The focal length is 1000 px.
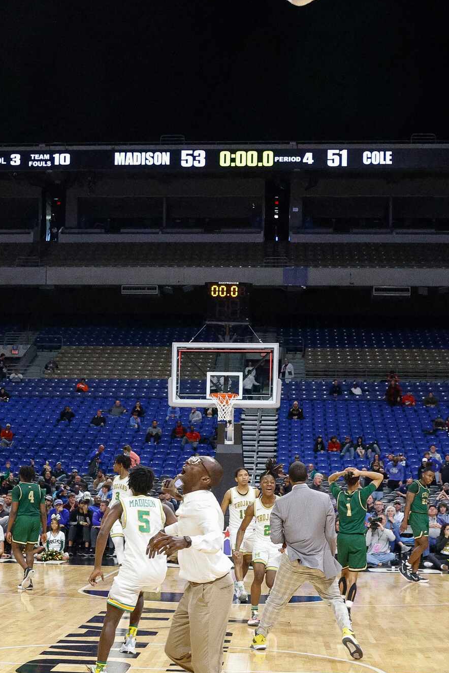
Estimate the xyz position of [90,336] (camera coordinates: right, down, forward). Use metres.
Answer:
(-5.26, 0.00, 39.10)

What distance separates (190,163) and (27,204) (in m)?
9.49

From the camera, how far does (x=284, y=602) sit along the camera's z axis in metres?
10.9

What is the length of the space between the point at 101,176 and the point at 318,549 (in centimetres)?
3070

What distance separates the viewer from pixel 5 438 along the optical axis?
28965mm

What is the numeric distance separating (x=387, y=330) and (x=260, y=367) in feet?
41.0

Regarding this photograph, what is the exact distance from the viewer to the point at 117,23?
35.5m

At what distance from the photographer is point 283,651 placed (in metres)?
11.4

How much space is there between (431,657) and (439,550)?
1050 cm

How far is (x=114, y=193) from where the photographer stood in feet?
132

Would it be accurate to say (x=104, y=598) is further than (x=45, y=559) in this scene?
No

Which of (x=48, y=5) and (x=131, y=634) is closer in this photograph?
(x=131, y=634)

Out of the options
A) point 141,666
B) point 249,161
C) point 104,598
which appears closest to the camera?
point 141,666

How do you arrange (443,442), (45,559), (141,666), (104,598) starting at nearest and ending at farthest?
(141,666) < (104,598) < (45,559) < (443,442)

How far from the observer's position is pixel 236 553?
14.0m

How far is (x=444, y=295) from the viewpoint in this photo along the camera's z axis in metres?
39.7

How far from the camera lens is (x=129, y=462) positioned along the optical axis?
1218cm

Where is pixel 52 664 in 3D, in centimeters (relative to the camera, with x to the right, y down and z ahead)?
(-170, 324, 994)

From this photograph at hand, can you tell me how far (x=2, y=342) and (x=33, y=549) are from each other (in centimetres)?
2227

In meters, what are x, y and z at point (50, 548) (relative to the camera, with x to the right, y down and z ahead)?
(-3.67, 4.46, 21.10)

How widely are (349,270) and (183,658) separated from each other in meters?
30.0

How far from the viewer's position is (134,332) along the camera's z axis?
39.2m

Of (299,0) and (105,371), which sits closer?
(299,0)
